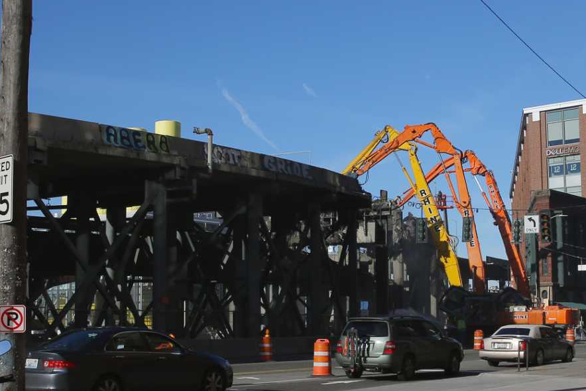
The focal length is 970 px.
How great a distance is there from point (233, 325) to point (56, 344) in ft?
154

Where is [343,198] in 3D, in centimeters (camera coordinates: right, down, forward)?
(282, 17, 5439)

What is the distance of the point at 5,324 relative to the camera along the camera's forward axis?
11.0 metres

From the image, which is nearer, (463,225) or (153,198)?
(153,198)

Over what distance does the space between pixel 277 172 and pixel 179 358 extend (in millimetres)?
28168

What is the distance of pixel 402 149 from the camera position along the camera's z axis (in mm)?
65064

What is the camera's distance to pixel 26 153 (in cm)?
1101

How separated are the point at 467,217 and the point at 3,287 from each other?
55039 millimetres

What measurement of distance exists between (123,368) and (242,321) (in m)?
32.9

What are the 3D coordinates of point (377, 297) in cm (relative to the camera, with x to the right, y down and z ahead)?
(562, 679, 6422)

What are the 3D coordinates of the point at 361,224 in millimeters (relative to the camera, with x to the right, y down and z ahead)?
(4933, 2109, 69486)

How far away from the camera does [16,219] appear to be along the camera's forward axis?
36.2 feet

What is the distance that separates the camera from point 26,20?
38.1 ft

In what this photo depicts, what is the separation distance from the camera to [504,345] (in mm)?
32248

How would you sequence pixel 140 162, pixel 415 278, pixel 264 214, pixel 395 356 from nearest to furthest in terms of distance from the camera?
pixel 395 356, pixel 140 162, pixel 264 214, pixel 415 278

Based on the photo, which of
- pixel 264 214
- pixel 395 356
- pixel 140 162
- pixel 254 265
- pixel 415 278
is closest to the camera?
pixel 395 356

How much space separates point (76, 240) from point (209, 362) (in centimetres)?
2997

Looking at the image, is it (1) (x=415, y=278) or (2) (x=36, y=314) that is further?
(1) (x=415, y=278)

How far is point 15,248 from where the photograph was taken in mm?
11245

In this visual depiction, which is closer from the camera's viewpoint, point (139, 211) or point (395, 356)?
point (395, 356)

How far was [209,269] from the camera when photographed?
181 ft

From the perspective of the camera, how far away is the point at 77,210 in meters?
45.8

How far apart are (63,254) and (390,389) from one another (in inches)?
1445
